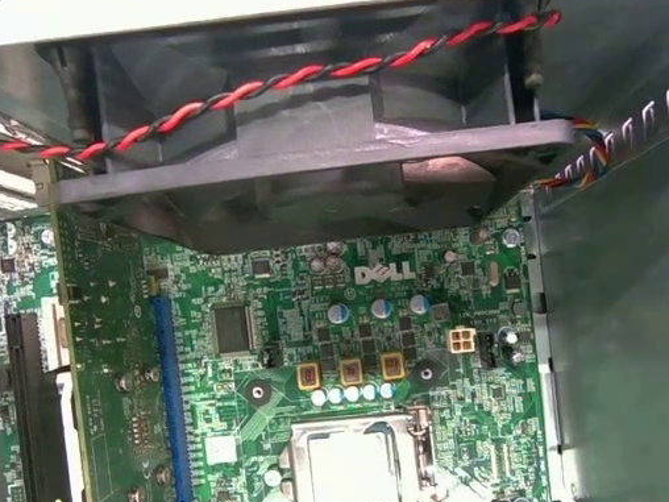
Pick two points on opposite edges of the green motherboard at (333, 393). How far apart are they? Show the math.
True size ~ 18.0 cm
Opposite edges: (76, 421), (537, 372)
Apparent size = sqrt((537 - 76)**2 + (421 - 372)**2) = 464 px
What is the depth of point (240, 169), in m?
0.088
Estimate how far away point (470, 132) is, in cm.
8.8
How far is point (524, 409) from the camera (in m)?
0.232
